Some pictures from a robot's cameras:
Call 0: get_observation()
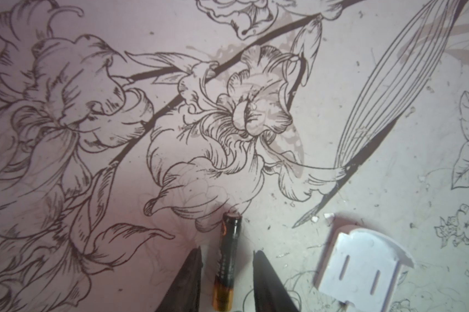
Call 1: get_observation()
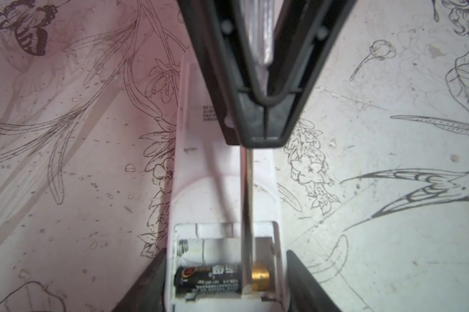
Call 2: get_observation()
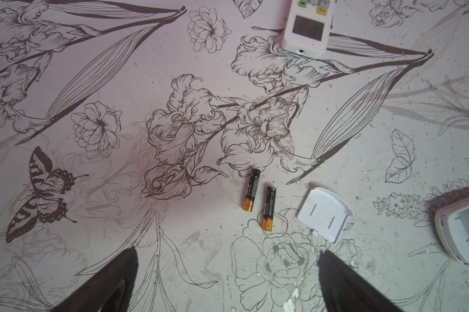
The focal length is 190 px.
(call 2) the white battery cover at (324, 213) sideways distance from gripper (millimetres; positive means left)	-110
